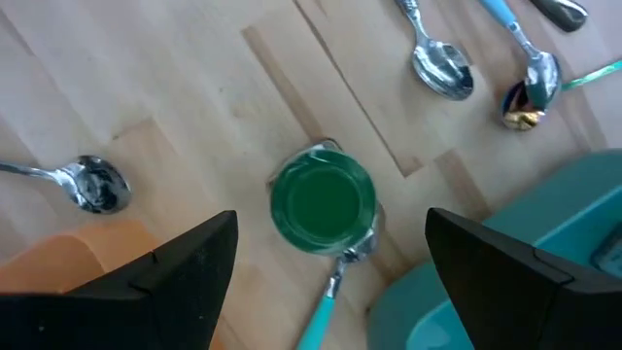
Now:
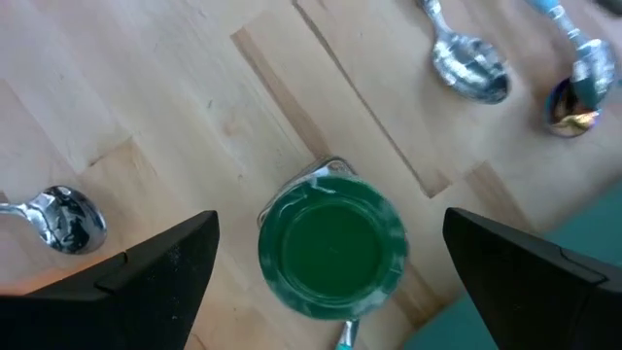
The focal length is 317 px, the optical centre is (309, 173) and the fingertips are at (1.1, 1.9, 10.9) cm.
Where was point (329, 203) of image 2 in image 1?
[325, 169]
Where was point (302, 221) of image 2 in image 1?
[304, 181]
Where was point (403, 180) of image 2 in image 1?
[383, 160]
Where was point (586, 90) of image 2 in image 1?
[537, 92]
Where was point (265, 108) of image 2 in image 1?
[269, 95]
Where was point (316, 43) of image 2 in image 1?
[315, 42]
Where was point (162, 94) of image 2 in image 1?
[180, 80]
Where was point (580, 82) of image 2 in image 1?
[533, 85]
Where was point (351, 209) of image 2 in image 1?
[340, 173]
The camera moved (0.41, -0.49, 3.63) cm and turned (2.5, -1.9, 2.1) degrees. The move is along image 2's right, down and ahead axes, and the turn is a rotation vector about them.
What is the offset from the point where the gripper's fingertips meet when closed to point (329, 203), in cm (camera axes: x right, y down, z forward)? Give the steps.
Same point in image 1: (325, 169)
Lens distortion: small
Corrected for the turn = (325, 169) rotated by (-2.5, 1.9, -2.1) degrees = (336, 182)
Shift in y = 182 − 203 = -21 px
Pixels from centre = 182 − 173 = 9 px
Depth = (focal length × move down − pixels from centre × move ahead) ÷ shift = (317 × (-0.49) − 9 × 3.63) ÷ (-21) = (-155.33 − 32.67) ÷ (-21) = -188 ÷ (-21) = 9.0 cm
Right of the camera = (x − centre x) × depth ÷ focal length = (329 − 309) × 9.0 ÷ 317 = 0.6 cm
Down from the camera = (y − centre y) × depth ÷ focal length = (203 − 173) × 9.0 ÷ 317 = 0.9 cm
Offset = (right, down, depth) − fingertips = (0.6, 0.9, 9.0) − (1.1, 1.9, 10.9) = (-0.5, -1.0, -1.9) cm
Between the fingers? maybe
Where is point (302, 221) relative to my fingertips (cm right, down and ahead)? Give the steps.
Same point in image 1: (304, 181)
Lens distortion: small
Corrected for the turn = (304, 181) rotated by (-2.5, 1.9, -2.1) degrees = (315, 195)
Shift in y = 195 − 221 = -26 px
Pixels from centre = 195 − 173 = 22 px
Depth = (focal length × move down − pixels from centre × move ahead) ÷ shift = (317 × (-0.49) − 22 × 3.63) ÷ (-26) = (-155.33 − 79.86) ÷ (-26) = -235.19 ÷ (-26) = 9.0 cm
Right of the camera = (x − centre x) × depth ÷ focal length = (302 − 309) × 9.0 ÷ 317 = -0.2 cm
Down from the camera = (y − centre y) × depth ÷ focal length = (221 − 173) × 9.0 ÷ 317 = 1.4 cm
Offset = (right, down, depth) − fingertips = (-0.2, 1.4, 9.0) − (1.1, 1.9, 10.9) = (-1.3, -0.5, -1.9) cm
Between the fingers? maybe
